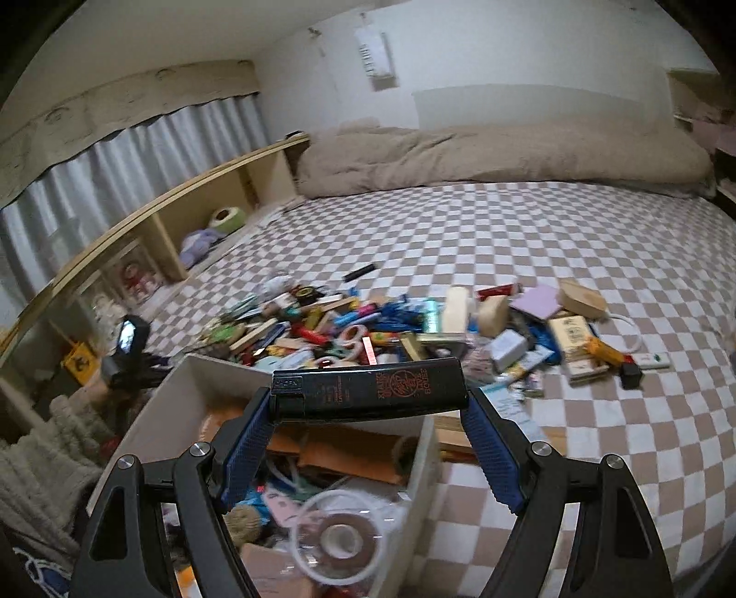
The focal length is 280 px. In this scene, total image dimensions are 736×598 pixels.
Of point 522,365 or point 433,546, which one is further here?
point 522,365

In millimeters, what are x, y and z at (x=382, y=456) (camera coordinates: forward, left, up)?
(224, -10, -120)

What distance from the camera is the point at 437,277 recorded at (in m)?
0.524

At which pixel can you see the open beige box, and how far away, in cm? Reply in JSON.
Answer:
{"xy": [425, 452], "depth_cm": 16.1}

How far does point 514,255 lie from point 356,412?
0.540 m

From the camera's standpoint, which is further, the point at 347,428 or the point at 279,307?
the point at 279,307

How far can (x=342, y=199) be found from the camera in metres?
1.100

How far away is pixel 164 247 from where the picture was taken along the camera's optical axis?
0.693 m

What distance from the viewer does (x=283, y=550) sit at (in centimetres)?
18.9

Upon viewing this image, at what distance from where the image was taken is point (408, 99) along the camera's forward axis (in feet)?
3.420

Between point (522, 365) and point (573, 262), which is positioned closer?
point (522, 365)

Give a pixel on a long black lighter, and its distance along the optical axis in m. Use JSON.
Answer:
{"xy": [368, 389], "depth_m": 0.105}

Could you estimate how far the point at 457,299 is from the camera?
0.419m

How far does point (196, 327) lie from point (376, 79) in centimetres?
131.7

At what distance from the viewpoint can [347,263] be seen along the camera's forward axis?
26.62 inches

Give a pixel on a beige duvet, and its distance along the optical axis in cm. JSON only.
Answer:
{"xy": [497, 156], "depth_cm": 85.2}

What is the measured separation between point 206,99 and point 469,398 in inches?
62.85

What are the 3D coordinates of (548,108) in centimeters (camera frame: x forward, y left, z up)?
(81.6, -79.0, 92.7)

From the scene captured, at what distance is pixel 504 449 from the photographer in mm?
69

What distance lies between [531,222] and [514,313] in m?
0.390
